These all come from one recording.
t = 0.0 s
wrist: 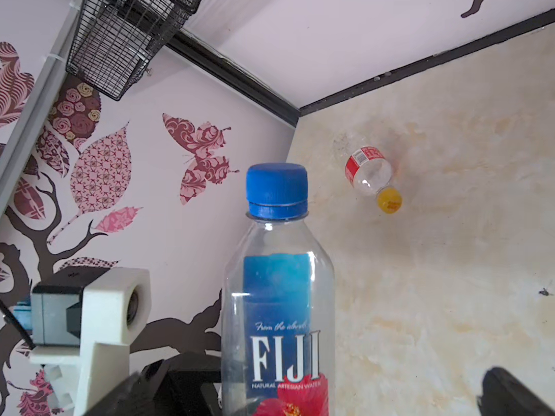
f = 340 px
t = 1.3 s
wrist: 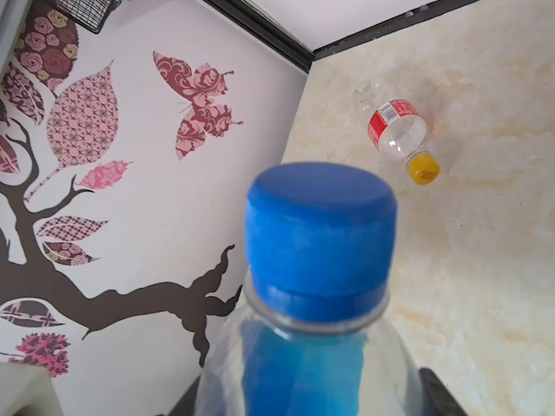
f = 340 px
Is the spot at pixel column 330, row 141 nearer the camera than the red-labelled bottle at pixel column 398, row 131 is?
No
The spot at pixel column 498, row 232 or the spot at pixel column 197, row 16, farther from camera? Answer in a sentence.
The spot at pixel column 197, row 16, it's more distant.
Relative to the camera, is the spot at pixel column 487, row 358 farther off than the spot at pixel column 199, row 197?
No
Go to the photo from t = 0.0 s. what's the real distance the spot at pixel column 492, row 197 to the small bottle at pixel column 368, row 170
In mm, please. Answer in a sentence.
My estimate is 160 millimeters.
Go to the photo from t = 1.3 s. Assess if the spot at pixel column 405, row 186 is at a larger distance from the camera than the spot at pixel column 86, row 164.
No
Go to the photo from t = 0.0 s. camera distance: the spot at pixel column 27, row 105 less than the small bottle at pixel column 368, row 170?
No
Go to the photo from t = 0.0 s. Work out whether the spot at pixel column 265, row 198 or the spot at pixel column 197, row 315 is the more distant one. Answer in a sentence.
My answer is the spot at pixel column 197, row 315.
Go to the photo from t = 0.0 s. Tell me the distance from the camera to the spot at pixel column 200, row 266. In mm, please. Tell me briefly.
754 millimeters, roughly.
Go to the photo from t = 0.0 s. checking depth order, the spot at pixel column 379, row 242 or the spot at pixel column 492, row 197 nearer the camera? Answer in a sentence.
That would be the spot at pixel column 492, row 197.
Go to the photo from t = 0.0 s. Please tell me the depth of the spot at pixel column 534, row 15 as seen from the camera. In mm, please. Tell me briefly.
Close to 395 millimeters.
